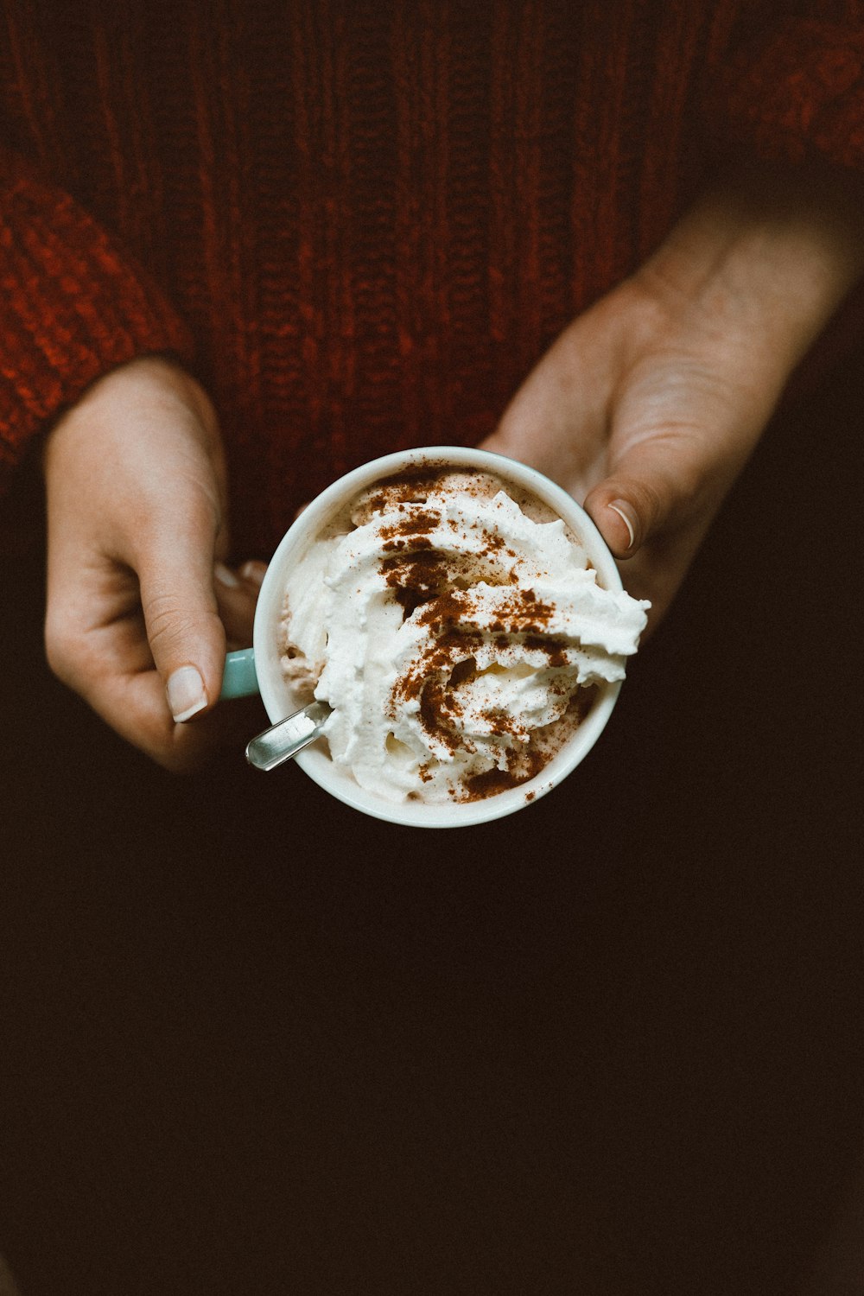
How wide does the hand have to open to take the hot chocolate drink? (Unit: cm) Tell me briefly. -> Roughly 8 cm.
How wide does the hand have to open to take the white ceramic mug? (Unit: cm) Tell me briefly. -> Roughly 9 cm.
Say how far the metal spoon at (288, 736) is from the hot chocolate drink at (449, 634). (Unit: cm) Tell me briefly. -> Roughly 5 cm in a straight line.
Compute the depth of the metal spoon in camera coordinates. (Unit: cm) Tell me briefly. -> Around 30 cm.
